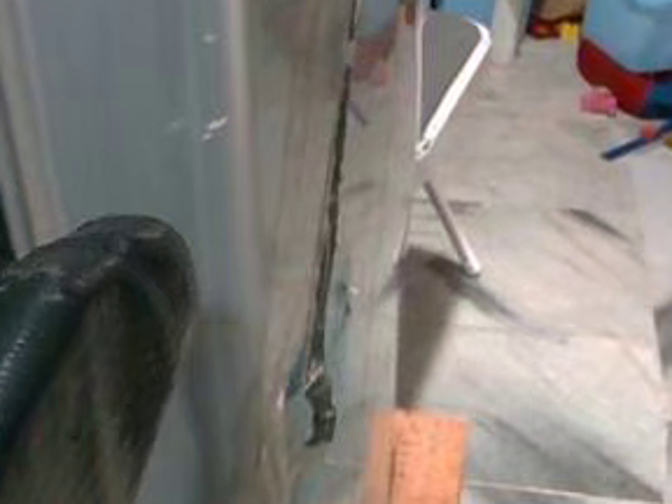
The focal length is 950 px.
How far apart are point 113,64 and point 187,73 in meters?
0.014

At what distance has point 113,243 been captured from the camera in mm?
86

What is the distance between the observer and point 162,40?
0.381 feet

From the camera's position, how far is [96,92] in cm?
10.6

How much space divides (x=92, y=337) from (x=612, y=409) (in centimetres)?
115.4

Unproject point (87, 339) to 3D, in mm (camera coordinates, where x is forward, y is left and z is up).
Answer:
(76, 19, -7)

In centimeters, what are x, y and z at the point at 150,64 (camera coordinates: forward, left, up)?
(10.9, 2.1, 2.1)

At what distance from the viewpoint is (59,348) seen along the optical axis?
7.2 centimetres

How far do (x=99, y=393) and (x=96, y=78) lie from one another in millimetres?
42

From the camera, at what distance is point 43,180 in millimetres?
112

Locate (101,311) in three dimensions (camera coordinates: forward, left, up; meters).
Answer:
(0.079, 0.019, -0.005)

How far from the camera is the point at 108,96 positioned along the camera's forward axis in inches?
4.18

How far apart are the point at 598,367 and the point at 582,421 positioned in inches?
3.93

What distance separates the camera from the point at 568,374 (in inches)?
47.34

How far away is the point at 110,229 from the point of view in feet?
0.298

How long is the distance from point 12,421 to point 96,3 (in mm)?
54

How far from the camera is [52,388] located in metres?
0.070
